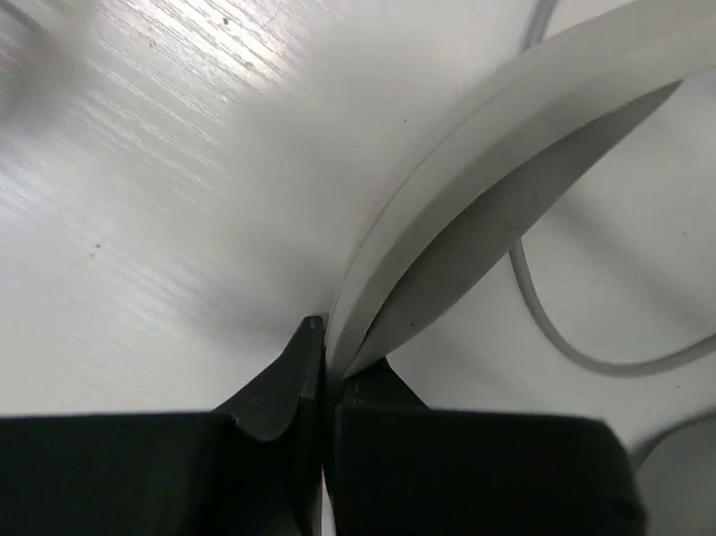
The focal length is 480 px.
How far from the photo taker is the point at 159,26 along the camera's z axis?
12.0cm

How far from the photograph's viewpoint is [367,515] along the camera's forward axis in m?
0.030

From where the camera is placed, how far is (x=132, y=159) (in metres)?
0.129

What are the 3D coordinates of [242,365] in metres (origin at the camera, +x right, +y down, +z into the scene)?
(-0.037, 0.031, 0.151)

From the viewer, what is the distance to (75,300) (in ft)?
0.456

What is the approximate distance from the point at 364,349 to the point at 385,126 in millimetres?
66

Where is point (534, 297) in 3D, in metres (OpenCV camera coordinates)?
(0.057, 0.010, 0.154)

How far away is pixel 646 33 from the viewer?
0.070 meters

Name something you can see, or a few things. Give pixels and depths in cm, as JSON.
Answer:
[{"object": "wide headband", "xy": [506, 166], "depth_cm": 7.7}]

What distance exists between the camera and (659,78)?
6.9 cm

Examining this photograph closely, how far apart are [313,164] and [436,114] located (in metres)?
0.037

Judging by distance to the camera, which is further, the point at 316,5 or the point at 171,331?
the point at 171,331

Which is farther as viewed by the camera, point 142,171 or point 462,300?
point 462,300

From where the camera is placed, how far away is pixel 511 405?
16.7 cm

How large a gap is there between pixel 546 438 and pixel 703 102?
0.152 metres

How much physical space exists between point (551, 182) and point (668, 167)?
3.21 inches

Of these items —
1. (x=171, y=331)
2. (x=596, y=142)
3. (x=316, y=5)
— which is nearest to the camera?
(x=596, y=142)

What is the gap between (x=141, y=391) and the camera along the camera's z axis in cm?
15.0
